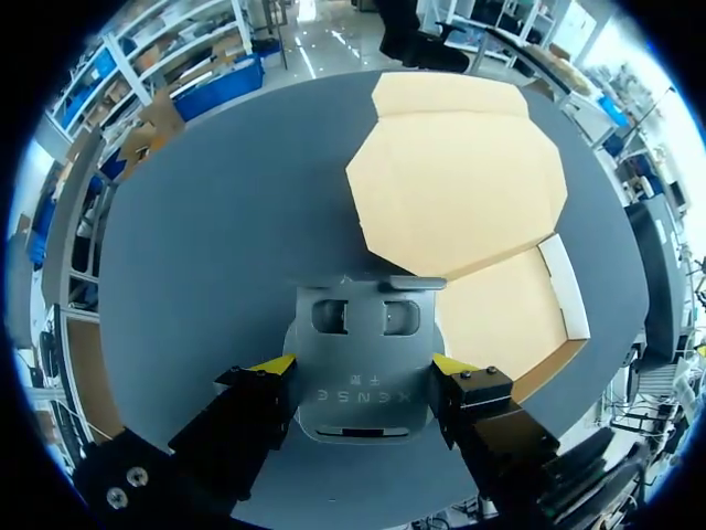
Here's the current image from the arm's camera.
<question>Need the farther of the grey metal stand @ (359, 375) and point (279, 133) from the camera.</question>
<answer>Point (279, 133)</answer>
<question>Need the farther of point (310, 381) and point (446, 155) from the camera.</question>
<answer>Point (446, 155)</answer>
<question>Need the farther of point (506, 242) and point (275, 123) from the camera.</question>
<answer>Point (275, 123)</answer>
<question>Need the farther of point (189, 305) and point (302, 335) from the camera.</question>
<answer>Point (189, 305)</answer>
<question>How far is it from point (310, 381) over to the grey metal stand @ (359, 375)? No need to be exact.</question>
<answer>2 cm</answer>
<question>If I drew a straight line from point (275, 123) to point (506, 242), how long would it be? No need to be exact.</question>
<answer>36 cm</answer>
